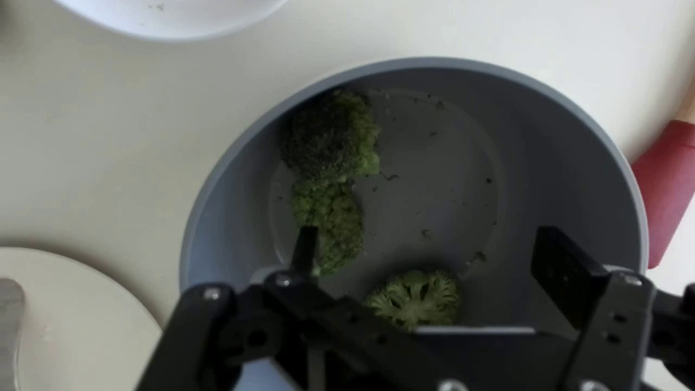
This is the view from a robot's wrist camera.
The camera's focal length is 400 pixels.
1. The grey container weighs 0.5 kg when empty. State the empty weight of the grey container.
The grey container weighs 0.5 kg when empty.
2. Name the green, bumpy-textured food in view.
Broccoli florets
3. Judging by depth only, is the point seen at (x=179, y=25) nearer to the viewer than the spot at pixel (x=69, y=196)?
Yep.
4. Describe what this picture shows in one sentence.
A black gripper is held over a round grey container with pieces of broccoli in it, on a pale surface with white dishes and a red object around it.
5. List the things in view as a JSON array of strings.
["grey round container", "broccoli florets", "black gripper", "white round dish at the top", "white round dish at the left", "metal utensil", "red object", "pale surface"]
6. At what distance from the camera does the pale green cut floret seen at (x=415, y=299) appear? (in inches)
10.5
